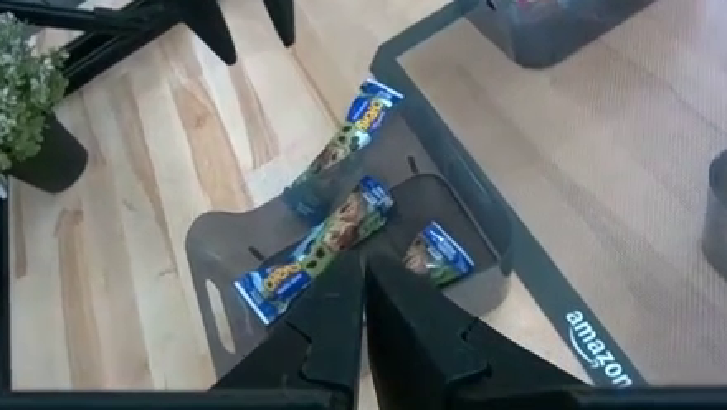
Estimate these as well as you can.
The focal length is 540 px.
Please estimate how far point x=508, y=243 lies from point x=71, y=65.
[a] 213 millimeters [b] 352 millimeters [c] 583 millimeters [d] 965 millimeters
c
Please estimate how far point x=580, y=85 lies from point x=630, y=4.
[a] 37 millimeters [b] 290 millimeters [c] 74 millimeters [d] 147 millimeters
c
Please estimate how far point x=65, y=252 lies from point x=567, y=53.
[a] 1010 millimeters [b] 501 millimeters
b
